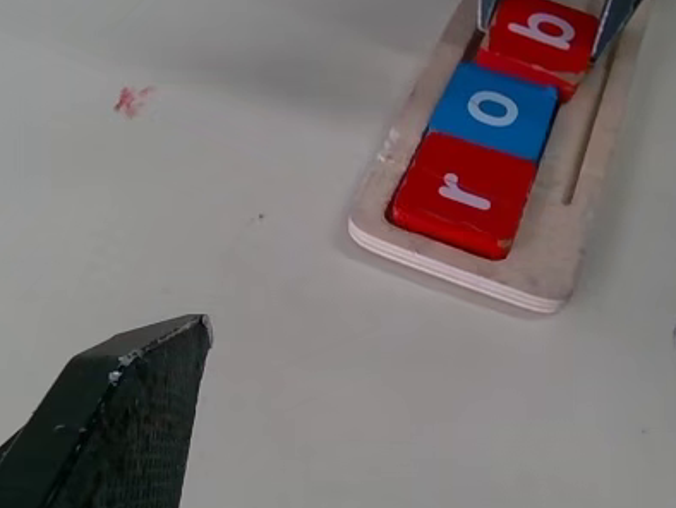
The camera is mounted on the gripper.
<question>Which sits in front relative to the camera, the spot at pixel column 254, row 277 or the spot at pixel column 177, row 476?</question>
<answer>spot at pixel column 177, row 476</answer>
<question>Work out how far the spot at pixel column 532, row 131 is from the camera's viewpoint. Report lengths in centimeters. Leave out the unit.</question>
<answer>18.2</answer>
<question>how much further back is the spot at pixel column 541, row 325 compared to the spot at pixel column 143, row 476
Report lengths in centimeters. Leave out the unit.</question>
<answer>8.4</answer>
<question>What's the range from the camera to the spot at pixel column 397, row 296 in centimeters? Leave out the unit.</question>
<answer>16.2</answer>
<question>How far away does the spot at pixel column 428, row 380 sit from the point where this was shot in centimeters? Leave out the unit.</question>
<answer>15.1</answer>
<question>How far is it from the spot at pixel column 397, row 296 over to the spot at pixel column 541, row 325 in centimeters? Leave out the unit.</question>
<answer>3.5</answer>
